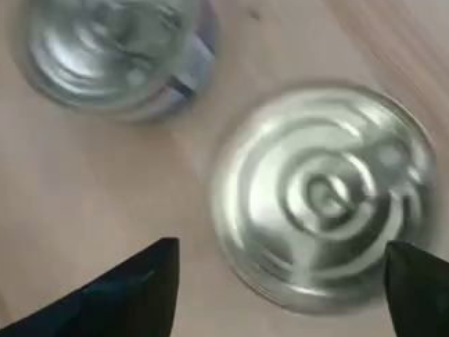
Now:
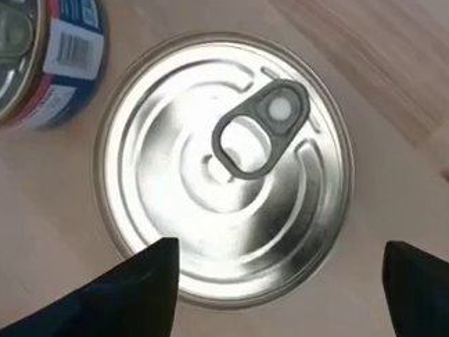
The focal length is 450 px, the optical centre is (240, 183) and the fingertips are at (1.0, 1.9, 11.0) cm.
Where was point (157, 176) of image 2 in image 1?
[262, 188]
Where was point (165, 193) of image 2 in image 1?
[265, 204]
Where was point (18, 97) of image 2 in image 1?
[148, 93]
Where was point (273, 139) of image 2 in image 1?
[377, 181]
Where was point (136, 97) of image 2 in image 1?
[265, 119]
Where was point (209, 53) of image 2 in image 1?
[341, 98]
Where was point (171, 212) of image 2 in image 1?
[265, 221]
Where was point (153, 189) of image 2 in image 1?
[255, 198]
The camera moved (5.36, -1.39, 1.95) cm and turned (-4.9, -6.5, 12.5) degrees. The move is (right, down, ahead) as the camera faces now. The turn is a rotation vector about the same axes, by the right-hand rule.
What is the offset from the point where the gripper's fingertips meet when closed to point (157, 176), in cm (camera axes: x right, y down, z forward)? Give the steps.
Match in image 1: (262, 188)
Lens distortion: small
With the camera's turn undone = (262, 188) rotated by (4.9, 6.5, -12.5) degrees = (310, 139)
Shift in x = 310 - 157 = 153 px
Pixels from centre = 310 - 240 = 70 px
Depth = (focal length * move right - pixels from centre * move ahead) / shift = (450 * 5.36 - 70 * 1.95) / 153 = (2412 - 136.5) / 153 = 2275.5 / 153 = 14.9 cm
Right of the camera = (x - centre x) * depth / focal length = (157 - 240) * 14.9 / 450 = -2.7 cm
Down from the camera = (y - centre y) * depth / focal length = (176 - 183) * 14.9 / 450 = -0.2 cm
Offset = (right, down, depth) - fingertips = (-2.7, -0.2, 14.9) - (1.0, 1.9, 11.0) = (-3.7, -2.1, 3.9) cm
Between the fingers? no
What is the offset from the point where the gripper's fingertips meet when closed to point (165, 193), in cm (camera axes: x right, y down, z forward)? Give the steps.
Match in image 1: (265, 204)
Lens distortion: small
With the camera's turn undone = (265, 204) rotated by (4.9, 6.5, -12.5) degrees = (316, 154)
Shift in x = 316 - 165 = 151 px
Pixels from centre = 316 - 240 = 76 px
Depth = (focal length * move right - pixels from centre * move ahead) / shift = (450 * 5.36 - 76 * 1.95) / 151 = (2412 - 148.2) / 151 = 2263.8 / 151 = 15.0 cm
Right of the camera = (x - centre x) * depth / focal length = (165 - 240) * 15.0 / 450 = -2.5 cm
Down from the camera = (y - centre y) * depth / focal length = (193 - 183) * 15.0 / 450 = 0.3 cm
Offset = (right, down, depth) - fingertips = (-2.5, 0.3, 15.0) - (1.0, 1.9, 11.0) = (-3.5, -1.6, 4.0) cm
Between the fingers? no
